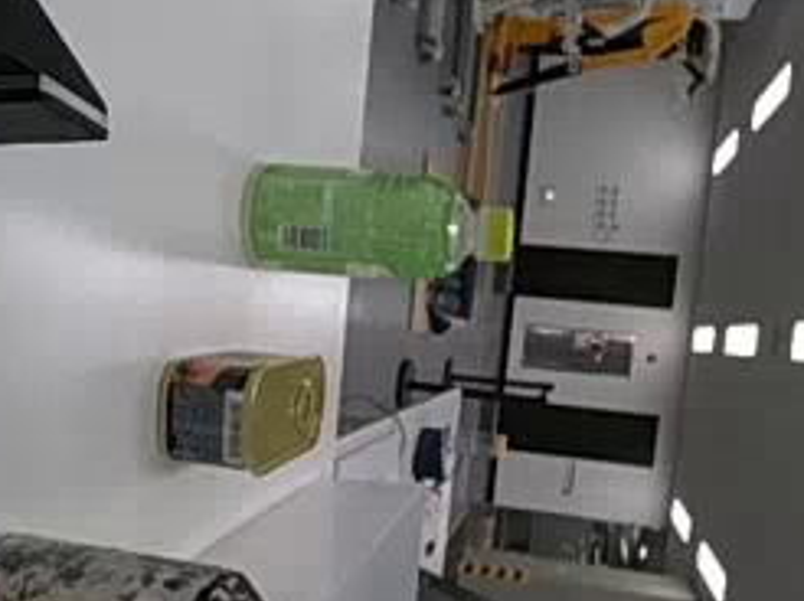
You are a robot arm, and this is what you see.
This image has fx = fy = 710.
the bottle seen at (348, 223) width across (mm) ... 56
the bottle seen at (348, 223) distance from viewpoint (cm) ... 39
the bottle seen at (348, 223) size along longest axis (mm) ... 150
